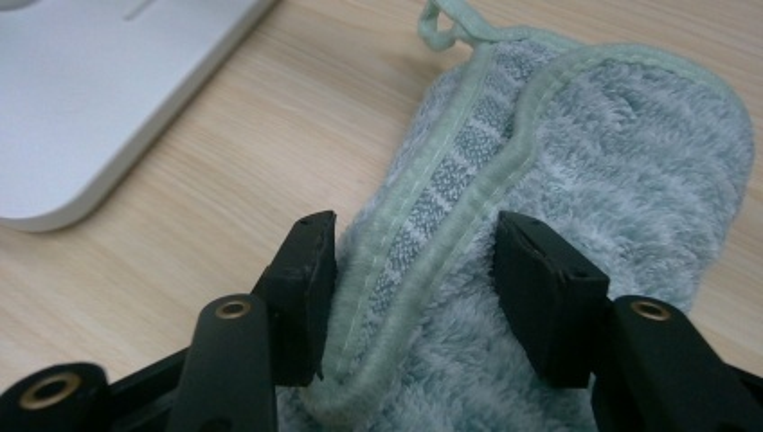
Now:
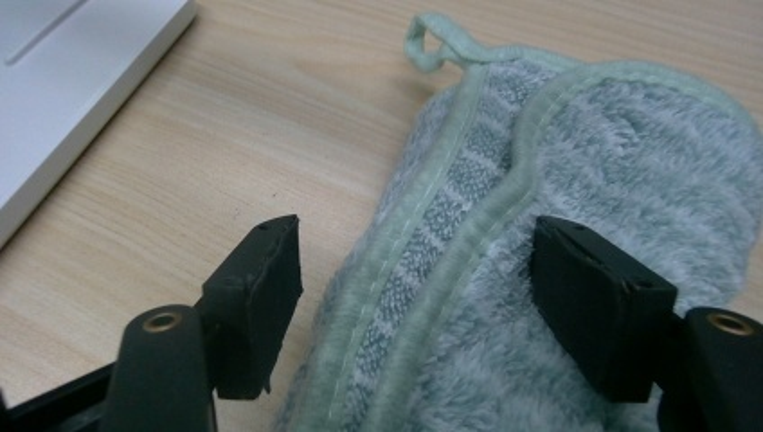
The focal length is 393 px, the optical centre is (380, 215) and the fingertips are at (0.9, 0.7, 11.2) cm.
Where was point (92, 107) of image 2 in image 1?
[187, 74]
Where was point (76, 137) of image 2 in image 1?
[171, 102]
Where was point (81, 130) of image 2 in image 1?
[176, 95]
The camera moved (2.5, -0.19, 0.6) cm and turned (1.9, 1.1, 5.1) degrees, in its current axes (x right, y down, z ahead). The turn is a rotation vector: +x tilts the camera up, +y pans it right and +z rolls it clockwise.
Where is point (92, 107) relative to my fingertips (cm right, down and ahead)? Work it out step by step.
In image 1: (187, 74)
Lens distortion: small
With the camera's turn undone = (187, 74) rotated by (-1.9, -1.1, -5.1) degrees = (168, 105)
Parallax in x = 168 - 92 = 76 px
Pixels from centre = 168 - 380 = -212 px
Depth = (focal length · move right - pixels from centre · move ahead) / parallax = (393 · 2.5 - (-212) · 0.6) / 76 = (982.5 - (-127.2)) / 76 = 1109.7 / 76 = 14.6 cm
Right of the camera = (x - centre x) · depth / focal length = (92 - 380) · 14.6 / 393 = -10.7 cm
Down from the camera = (y - centre y) · depth / focal length = (107 - 215) · 14.6 / 393 = -4.0 cm
Offset = (right, down, depth) - fingertips = (-10.7, -4.0, 14.6) - (0.9, 0.7, 11.2) = (-11.6, -4.7, 3.4) cm
Would the fingertips close on that exact spot? no
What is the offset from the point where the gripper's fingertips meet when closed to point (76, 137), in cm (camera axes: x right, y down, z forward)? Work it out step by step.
In image 1: (171, 102)
Lens distortion: small
With the camera's turn undone = (171, 102) rotated by (-1.9, -1.1, -5.1) degrees = (154, 134)
Parallax in x = 154 - 76 = 78 px
Pixels from centre = 154 - 380 = -226 px
Depth = (focal length · move right - pixels from centre · move ahead) / parallax = (393 · 2.5 - (-226) · 0.6) / 78 = (982.5 - (-135.6)) / 78 = 1118.1 / 78 = 14.3 cm
Right of the camera ≈ -11.2 cm
Down from the camera ≈ -2.9 cm
Offset = (right, down, depth) - fingertips = (-11.2, -2.9, 14.3) - (0.9, 0.7, 11.2) = (-12.1, -3.6, 3.1) cm
Would the fingertips close on that exact spot? no
